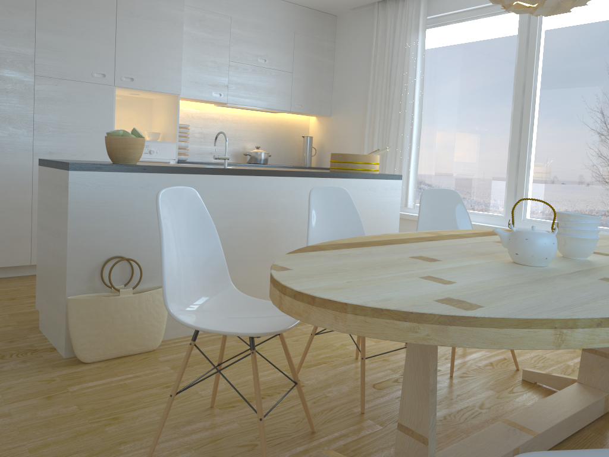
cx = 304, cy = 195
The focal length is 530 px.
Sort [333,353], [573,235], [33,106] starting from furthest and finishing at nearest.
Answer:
[33,106] > [333,353] > [573,235]

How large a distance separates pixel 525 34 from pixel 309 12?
2397mm

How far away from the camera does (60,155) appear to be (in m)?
4.14

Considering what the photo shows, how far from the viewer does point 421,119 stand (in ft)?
16.8

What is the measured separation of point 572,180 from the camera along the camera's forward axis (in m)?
4.12

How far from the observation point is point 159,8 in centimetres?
455

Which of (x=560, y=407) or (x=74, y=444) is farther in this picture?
(x=560, y=407)

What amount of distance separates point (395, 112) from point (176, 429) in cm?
399

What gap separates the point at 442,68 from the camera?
5062 mm

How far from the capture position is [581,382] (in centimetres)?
234

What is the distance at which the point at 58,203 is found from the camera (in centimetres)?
263

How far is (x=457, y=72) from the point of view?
4935 millimetres

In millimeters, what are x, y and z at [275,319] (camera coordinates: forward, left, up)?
(1846, 103, -437)

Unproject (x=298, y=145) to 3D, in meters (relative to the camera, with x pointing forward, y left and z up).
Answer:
(6.39, 0.08, 0.60)

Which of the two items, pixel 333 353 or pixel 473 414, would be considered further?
pixel 333 353

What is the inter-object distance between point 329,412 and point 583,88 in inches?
129

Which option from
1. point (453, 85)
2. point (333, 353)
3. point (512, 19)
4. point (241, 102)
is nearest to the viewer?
point (333, 353)

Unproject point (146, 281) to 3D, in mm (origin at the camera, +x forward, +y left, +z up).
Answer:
(2783, 835, -454)

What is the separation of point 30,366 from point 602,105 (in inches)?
161

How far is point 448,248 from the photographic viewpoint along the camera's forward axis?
1.93 meters

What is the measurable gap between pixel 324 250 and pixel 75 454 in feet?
3.53

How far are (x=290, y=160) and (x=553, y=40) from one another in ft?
10.3

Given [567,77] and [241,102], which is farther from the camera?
[241,102]
